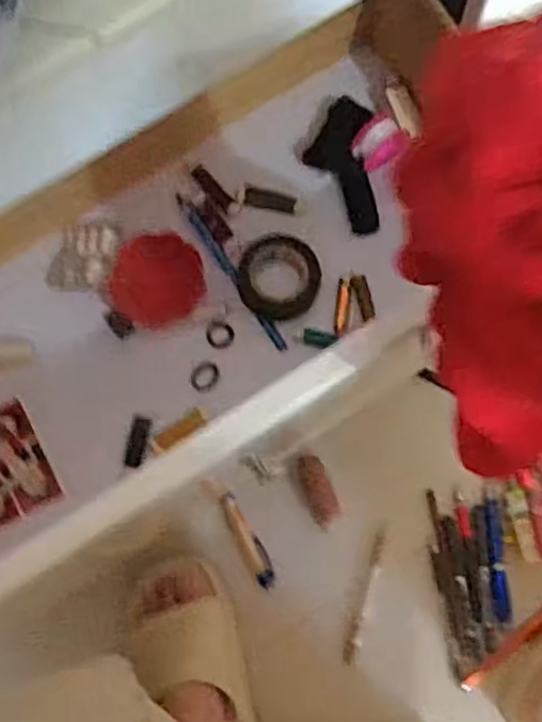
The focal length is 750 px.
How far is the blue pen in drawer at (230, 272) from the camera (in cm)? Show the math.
Opposite edges: (177, 194), (283, 351)
Actual span parallel to the image plane ≈ 14.6 cm
Apparent span = √((283 − 177)² + (351 − 194)²) = 189 px
Distance from the camera = focal length × actual span / apparent span = 750 × 14.6 / 189 = 57.9 cm
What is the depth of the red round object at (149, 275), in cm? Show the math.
Opposite edges: (104, 287), (207, 287)
Actual span parallel to the image plane ≈ 7.8 cm
Apparent span = 207 − 104 = 103 px
Distance from the camera = focal length × actual span / apparent span = 750 × 7.8 / 103 = 56.8 cm
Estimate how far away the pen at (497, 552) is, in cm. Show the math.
Opposite edges: (490, 494), (503, 627)
Actual span parallel to the image plane ≈ 12.7 cm
Apparent span = √((503 − 490)² + (627 − 494)²) = 134 px
Distance from the camera = focal length × actual span / apparent span = 750 × 12.7 / 134 = 71.1 cm
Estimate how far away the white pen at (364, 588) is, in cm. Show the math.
Opposite edges: (383, 527), (347, 663)
Actual span parallel to the image plane ≈ 13.4 cm
Apparent span = √((383 − 347)² + (663 − 527)²) = 141 px
Distance from the camera = focal length × actual span / apparent span = 750 × 13.4 / 141 = 71.3 cm
